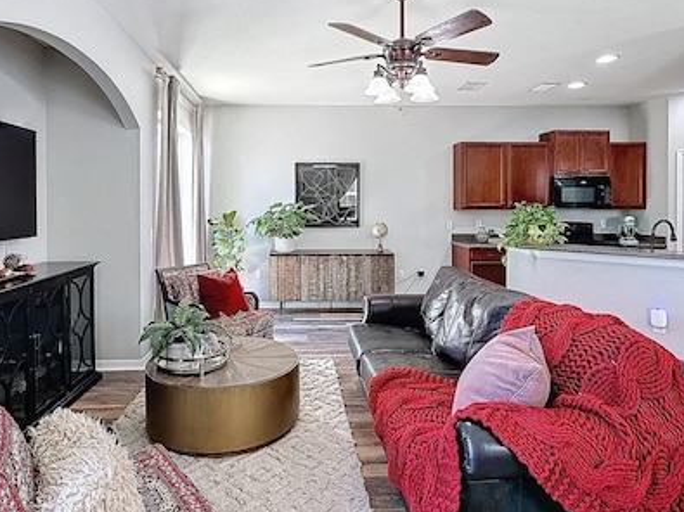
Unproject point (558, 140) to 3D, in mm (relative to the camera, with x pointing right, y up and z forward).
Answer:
(2663, 1454, 6669)

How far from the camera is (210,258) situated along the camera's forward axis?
662cm

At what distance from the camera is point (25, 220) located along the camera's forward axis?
138 inches

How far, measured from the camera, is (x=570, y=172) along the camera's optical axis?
6.71 m

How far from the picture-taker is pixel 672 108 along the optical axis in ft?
21.0

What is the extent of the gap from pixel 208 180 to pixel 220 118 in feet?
2.71

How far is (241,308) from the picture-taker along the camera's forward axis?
445cm

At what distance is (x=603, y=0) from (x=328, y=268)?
4042 millimetres

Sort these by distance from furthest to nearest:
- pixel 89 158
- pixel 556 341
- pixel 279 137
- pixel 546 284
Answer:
pixel 279 137 > pixel 546 284 > pixel 89 158 > pixel 556 341

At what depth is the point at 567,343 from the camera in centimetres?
221

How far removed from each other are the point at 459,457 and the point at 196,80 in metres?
4.57

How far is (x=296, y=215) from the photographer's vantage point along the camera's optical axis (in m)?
6.49

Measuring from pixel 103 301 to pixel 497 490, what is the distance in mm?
3428

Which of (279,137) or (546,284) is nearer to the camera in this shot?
(546,284)

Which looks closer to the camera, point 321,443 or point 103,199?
point 321,443

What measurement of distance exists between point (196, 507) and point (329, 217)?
17.7 feet

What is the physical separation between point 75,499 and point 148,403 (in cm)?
180

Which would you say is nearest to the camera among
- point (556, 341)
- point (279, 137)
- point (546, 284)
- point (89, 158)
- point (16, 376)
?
point (556, 341)

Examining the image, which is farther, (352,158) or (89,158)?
(352,158)

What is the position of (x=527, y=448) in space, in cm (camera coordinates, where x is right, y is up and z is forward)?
(58, -60, 179)

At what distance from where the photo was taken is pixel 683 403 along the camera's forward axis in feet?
6.41

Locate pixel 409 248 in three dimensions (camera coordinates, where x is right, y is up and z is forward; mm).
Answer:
(859, 127, 7012)

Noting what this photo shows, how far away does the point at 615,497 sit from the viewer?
1775 mm
